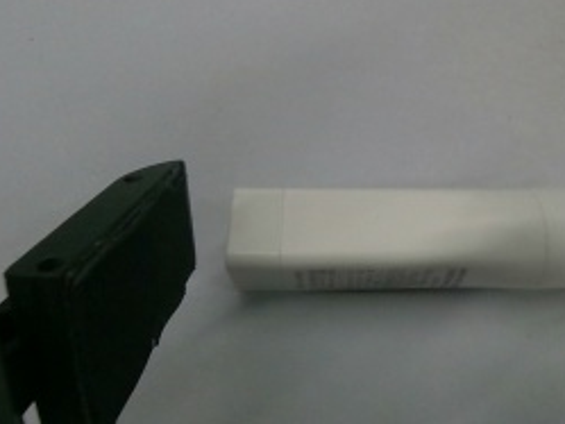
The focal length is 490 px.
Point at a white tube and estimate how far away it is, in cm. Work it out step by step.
Position in the image: (416, 241)
Edge pixels: (423, 189), (423, 286)
Size in pixels = 286 - 189 = 97 px
Actual size: about 2.4 cm
Distance = focal length * actual size / size in pixels = 490 * 2.4 / 97 = 12.1 cm
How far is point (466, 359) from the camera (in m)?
0.118
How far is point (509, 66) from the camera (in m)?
0.171
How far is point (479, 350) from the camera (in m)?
0.119
